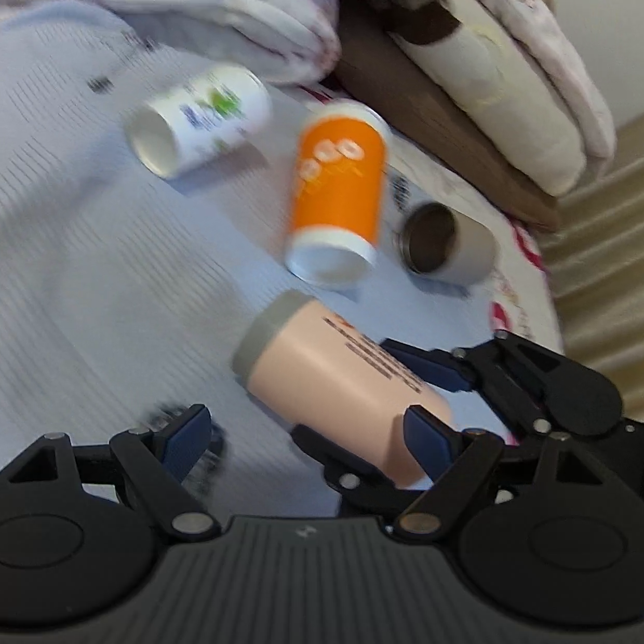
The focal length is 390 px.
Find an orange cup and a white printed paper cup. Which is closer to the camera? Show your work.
Orange cup: pixel (340, 162), depth ≈ 26.3 cm
White printed paper cup: pixel (208, 116), depth ≈ 21.8 cm
Depths: 21.8 < 26.3
Answer: white printed paper cup
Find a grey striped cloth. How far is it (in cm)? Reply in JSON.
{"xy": [61, 289], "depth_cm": 17.8}
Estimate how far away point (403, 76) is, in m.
0.470
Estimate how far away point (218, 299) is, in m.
0.239
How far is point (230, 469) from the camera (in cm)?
20.4
